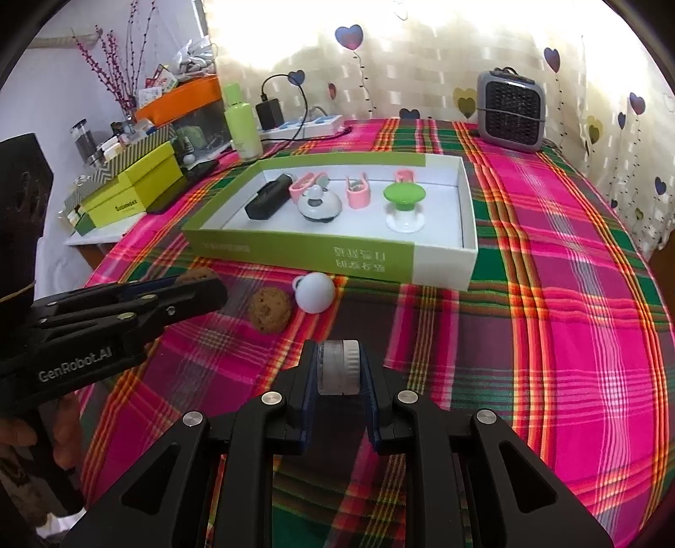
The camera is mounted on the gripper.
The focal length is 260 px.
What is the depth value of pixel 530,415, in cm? 9.3 centimetres
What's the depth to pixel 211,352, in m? 0.158 metres
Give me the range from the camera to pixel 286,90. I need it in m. 0.522 metres
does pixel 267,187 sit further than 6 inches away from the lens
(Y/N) Y
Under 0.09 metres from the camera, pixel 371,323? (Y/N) N
